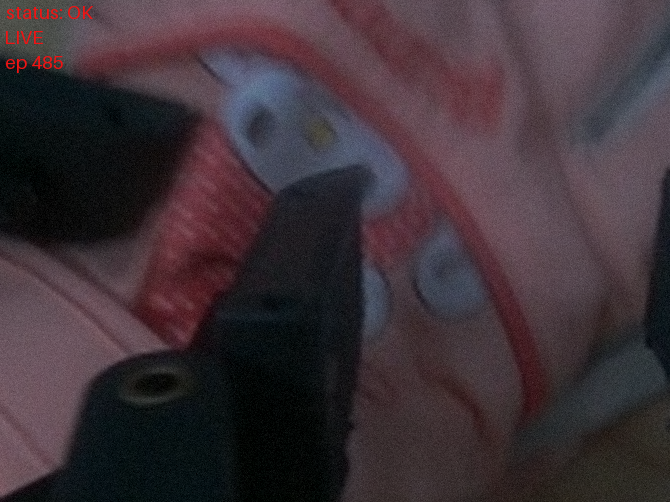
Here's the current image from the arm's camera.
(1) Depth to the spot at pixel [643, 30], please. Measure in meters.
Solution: The camera is 0.110 meters from the spot at pixel [643, 30].
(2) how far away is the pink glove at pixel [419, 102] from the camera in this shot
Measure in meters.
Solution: Somewhere near 0.113 meters.
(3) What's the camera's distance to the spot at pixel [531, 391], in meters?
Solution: About 0.119 meters.
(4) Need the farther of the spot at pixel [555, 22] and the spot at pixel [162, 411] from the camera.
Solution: The spot at pixel [555, 22] sits farther back.
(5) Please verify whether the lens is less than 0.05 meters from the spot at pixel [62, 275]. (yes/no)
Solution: No.
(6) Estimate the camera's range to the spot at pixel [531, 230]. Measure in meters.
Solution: The camera is 0.113 meters from the spot at pixel [531, 230].
